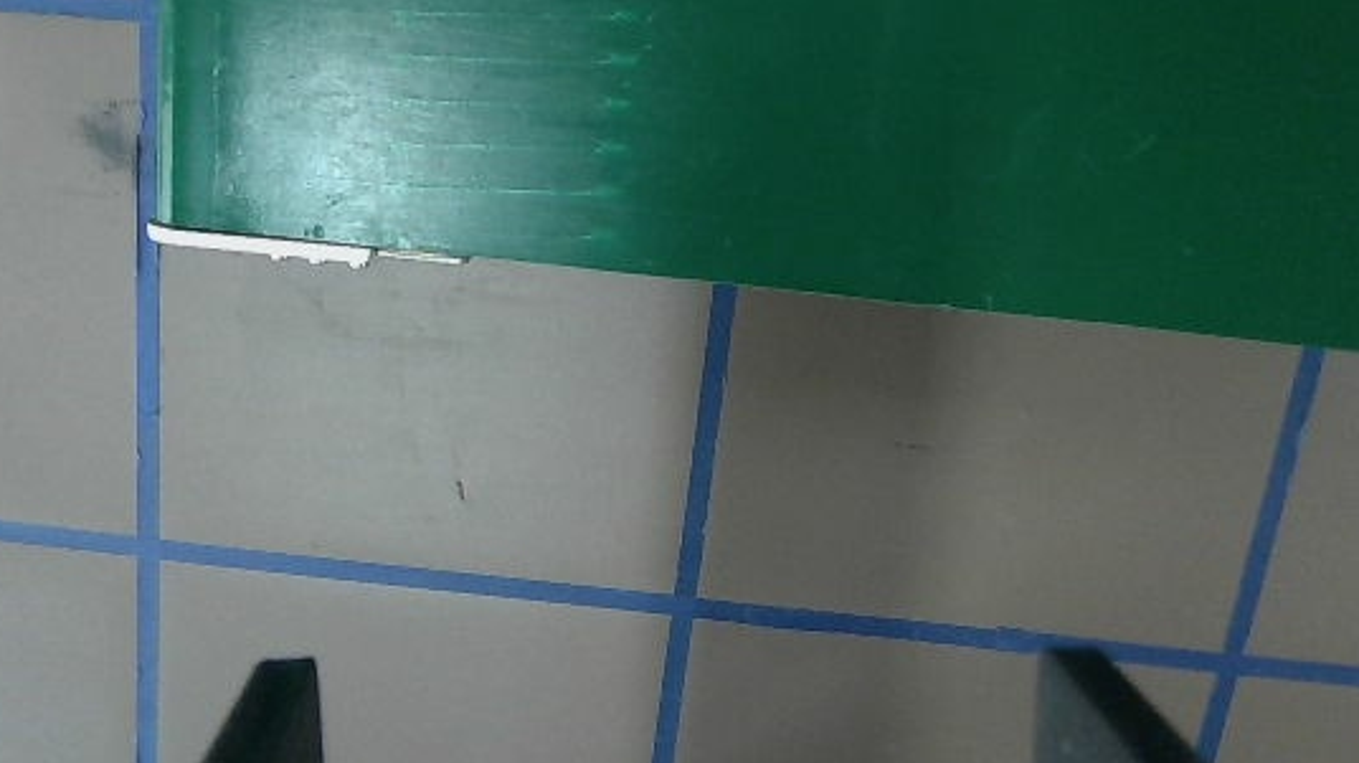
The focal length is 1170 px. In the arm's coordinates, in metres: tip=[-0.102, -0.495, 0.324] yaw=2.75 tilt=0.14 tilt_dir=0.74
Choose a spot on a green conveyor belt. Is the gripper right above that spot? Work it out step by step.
Green conveyor belt: pixel (906, 77)
Where the gripper would land: (656, 258)
Gap right in the image ≈ 0.083 m
Gap up in the image ≈ 0.062 m
Image right, in the arm's axes = (cos(yaw), sin(yaw)) = (cos(2.75), sin(2.75)) = (-0.924, 0.382)
Image up, in the arm's axes = (-sin(yaw), cos(yaw)) = (-0.382, -0.924)
Move = gap right × image right + gap up × image up = 0.083 × (-0.924, 0.382) + 0.062 × (-0.382, -0.924) = (-0.100, -0.026) m
Goal = tip + move = (-0.102, -0.495) + (-0.100, -0.026) = (-0.202, -0.521) m
Length of the move = √((-0.100)² + (-0.026)²) = 0.103 m
Lined up (within 0.02 m)? 0.103 ≥ 0.02, so no
